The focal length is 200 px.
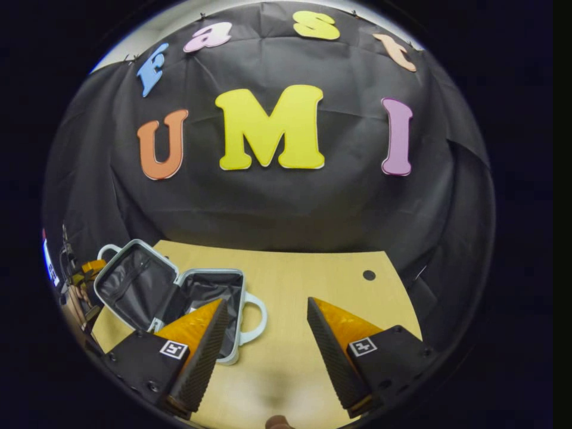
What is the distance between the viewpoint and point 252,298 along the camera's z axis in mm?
509

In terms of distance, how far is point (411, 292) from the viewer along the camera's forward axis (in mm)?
866

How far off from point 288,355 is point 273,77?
96.7 centimetres

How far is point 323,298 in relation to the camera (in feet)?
1.76

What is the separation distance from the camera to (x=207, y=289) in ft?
1.76

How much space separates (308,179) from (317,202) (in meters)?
0.10

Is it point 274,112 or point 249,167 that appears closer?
point 274,112

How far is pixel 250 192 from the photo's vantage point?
68.1cm

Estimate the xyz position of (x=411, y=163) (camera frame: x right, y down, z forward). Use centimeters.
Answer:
(47.7, -21.7, 56.8)

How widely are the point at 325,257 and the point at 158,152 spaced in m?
0.90

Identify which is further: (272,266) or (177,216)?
(177,216)

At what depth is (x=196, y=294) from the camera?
20.09 inches

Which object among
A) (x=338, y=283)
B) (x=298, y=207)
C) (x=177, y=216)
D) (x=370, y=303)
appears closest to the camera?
(x=370, y=303)

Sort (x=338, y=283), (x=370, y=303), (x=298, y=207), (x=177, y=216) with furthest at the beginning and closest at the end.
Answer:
(x=177, y=216), (x=298, y=207), (x=338, y=283), (x=370, y=303)

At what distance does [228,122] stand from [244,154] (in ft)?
0.50

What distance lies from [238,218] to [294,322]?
0.49 m

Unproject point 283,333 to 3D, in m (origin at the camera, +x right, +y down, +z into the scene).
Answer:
(0.003, 0.368, 0.414)

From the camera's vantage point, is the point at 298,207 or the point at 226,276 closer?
the point at 226,276

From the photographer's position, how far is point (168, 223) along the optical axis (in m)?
0.81

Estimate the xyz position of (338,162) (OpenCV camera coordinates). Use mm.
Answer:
(179, -198, 592)

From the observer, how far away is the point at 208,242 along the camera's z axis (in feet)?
2.72

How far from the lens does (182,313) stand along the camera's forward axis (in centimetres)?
43.2

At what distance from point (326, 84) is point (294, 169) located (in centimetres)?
38.0
